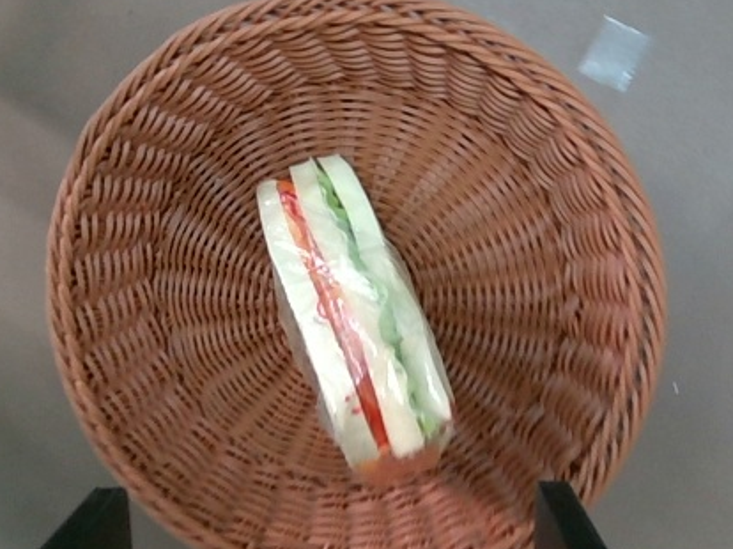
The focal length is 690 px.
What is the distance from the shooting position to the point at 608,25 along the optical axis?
0.33 m

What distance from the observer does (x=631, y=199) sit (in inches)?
11.51

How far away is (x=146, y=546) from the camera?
1.401 feet

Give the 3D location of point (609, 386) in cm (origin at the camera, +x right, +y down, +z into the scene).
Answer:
(11.3, 5.2, 31.8)

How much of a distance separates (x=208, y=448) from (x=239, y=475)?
2.3 cm

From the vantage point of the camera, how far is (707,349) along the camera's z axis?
358 mm

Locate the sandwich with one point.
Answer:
(347, 321)

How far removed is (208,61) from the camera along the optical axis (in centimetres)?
31.1

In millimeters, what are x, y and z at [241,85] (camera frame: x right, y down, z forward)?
(-61, -92, 333)

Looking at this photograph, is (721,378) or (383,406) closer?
(383,406)

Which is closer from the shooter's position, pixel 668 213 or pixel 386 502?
pixel 668 213

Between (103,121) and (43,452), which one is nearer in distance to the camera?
(103,121)

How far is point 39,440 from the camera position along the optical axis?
42.4 cm

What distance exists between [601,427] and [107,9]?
33.1cm

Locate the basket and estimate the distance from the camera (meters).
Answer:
[162,339], 0.385 meters

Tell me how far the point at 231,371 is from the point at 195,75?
159 mm

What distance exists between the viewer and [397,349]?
276mm

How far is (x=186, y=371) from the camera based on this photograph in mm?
387

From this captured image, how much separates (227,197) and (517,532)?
21.9 centimetres
